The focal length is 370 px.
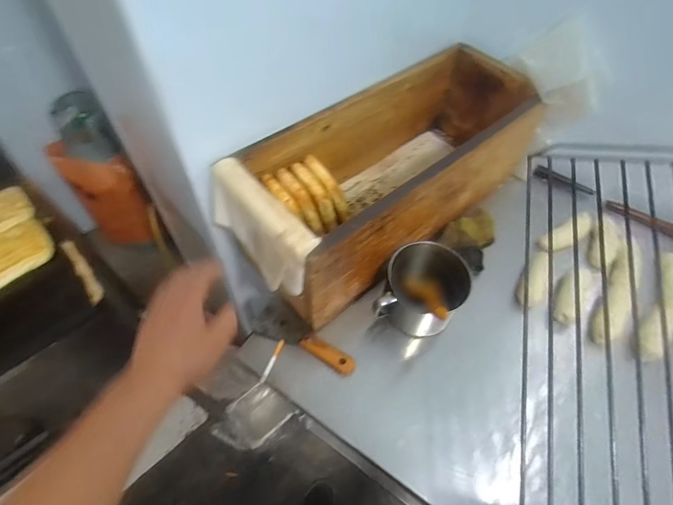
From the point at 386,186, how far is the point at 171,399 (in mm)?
650

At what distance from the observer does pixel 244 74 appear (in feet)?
3.811

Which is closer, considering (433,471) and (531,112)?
(433,471)

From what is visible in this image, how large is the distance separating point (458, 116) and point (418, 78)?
7.52 inches

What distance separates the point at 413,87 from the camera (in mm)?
809

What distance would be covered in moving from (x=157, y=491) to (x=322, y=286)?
1.030 metres

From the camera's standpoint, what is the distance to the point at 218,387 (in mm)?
1081

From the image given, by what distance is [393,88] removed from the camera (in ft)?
2.490

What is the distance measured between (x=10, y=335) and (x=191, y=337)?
36.5 centimetres

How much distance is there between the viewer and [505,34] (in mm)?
823

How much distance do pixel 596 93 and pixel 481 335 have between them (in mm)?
522

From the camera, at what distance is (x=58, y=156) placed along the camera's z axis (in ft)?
4.172

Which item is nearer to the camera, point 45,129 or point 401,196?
point 401,196

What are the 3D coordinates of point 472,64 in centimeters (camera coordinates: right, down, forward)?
(29.9, -41.6, 82.5)

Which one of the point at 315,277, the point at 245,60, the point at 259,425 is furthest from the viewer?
the point at 259,425

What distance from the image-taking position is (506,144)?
76.8 centimetres

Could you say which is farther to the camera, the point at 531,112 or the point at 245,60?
the point at 245,60

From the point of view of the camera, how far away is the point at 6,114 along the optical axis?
4.626 ft

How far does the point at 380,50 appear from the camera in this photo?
107.3cm

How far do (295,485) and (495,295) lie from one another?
918mm

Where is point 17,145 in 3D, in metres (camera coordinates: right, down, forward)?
(-1.251, -0.418, 1.467)

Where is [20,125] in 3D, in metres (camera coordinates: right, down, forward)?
(-1.238, -0.496, 1.466)

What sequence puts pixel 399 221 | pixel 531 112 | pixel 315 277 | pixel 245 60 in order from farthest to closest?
pixel 245 60
pixel 531 112
pixel 399 221
pixel 315 277
